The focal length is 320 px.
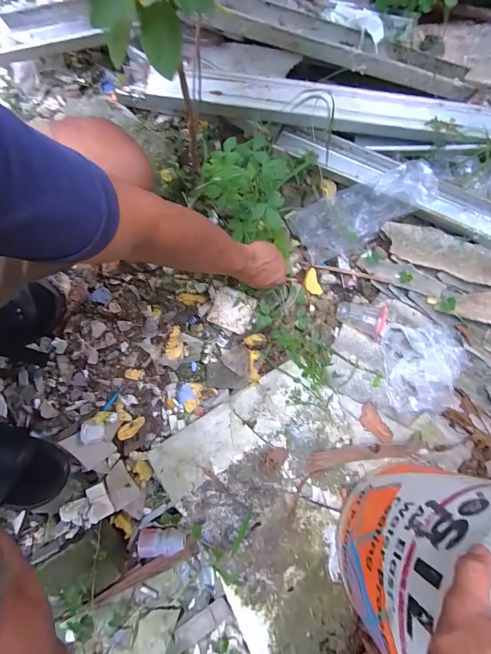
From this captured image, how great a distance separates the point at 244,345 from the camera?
66.6 centimetres

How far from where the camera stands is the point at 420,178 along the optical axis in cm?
60.1

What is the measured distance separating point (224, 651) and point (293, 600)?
0.411 ft

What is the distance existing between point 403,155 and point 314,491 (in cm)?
68.2

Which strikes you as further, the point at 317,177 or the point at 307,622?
the point at 317,177

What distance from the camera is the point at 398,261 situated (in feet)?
2.132

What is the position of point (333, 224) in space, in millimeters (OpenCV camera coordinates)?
(185, -222, 668)

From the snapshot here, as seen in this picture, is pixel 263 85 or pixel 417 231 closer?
pixel 263 85

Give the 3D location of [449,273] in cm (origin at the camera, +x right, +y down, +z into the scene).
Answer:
(40.7, -11.3, 64.7)

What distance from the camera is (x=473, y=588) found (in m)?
0.263

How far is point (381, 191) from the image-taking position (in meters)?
0.608

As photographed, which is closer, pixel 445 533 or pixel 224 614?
pixel 445 533

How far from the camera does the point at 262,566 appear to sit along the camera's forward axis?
571 mm

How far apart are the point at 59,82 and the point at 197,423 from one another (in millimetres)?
770

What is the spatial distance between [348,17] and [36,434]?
3.230ft

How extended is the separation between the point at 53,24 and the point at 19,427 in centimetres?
77.5

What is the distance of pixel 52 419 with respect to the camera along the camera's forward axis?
57.5cm

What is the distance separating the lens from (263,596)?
1.849 feet

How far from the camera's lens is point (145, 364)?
0.631 m

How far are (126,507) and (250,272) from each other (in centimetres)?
46.3

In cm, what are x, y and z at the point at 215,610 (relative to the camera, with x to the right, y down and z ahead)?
(-4.8, 44.7, 56.7)
